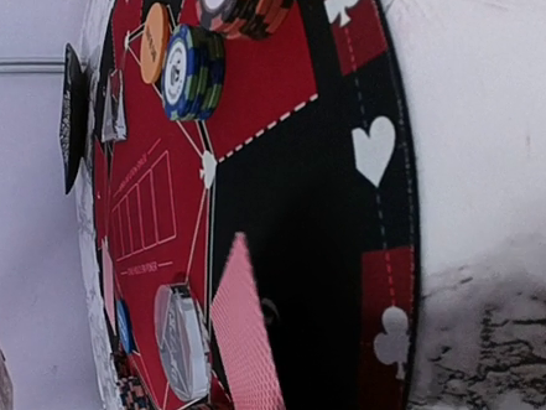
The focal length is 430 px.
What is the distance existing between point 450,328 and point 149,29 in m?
0.234

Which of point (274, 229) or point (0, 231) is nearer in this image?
point (274, 229)

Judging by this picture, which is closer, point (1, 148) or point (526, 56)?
point (526, 56)

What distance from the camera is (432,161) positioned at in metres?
0.081

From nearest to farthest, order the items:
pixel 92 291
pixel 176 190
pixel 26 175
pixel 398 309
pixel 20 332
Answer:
pixel 398 309 → pixel 176 190 → pixel 92 291 → pixel 20 332 → pixel 26 175

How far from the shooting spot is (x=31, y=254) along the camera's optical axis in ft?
2.405

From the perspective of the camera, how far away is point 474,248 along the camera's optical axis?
0.073 meters

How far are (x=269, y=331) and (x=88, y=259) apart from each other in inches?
21.76

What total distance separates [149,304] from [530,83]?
26.0 cm

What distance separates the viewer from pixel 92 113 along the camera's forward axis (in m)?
0.508

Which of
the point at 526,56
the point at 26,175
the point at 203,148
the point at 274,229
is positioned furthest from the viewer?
the point at 26,175

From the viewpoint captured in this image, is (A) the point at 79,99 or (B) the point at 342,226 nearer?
(B) the point at 342,226

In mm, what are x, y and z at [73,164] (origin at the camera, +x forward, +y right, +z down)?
(583, -294, -62)

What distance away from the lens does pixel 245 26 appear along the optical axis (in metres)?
0.121

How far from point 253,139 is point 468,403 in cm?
10.1

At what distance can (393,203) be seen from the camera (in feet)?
0.291

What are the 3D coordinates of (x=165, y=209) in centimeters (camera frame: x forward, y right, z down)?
(22.7, -5.8, 0.2)

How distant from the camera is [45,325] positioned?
725 mm

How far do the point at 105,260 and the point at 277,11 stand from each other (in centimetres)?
37.9

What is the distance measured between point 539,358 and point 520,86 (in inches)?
1.85

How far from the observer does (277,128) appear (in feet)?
0.415

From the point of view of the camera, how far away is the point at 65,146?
691mm

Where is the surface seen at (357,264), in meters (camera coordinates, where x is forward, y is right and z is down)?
(0.099, 0.020, 0.014)
